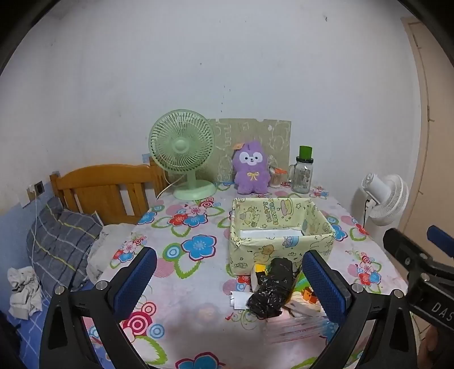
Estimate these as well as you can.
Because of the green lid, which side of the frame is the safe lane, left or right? Left
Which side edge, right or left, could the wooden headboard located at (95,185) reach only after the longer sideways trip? Right
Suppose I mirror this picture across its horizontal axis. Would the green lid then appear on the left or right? Right
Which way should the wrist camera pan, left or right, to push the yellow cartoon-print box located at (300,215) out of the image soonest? Left
